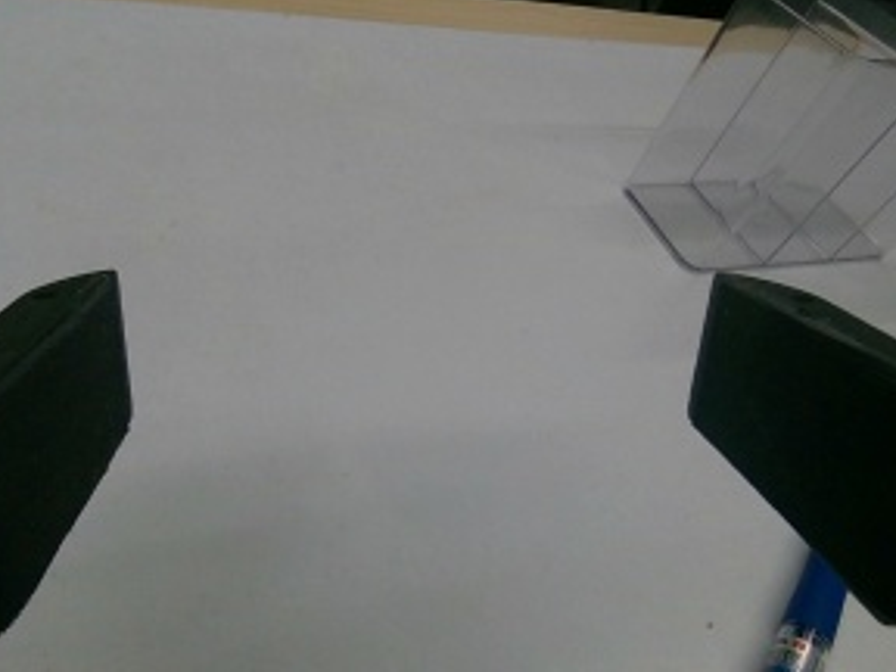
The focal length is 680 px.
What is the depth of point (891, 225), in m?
0.310
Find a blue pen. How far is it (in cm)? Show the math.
Location: (804, 639)
Endpoints: (789, 610), (835, 627)
Apparent span = √((835 − 789)² + (627 − 610)²) = 49 px
Actual span ≈ 1.3 cm
Distance = focal length × actual span / apparent span = 680 × 1.3 / 49 = 18.0 cm
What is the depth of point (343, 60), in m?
0.353
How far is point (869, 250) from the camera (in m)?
0.324
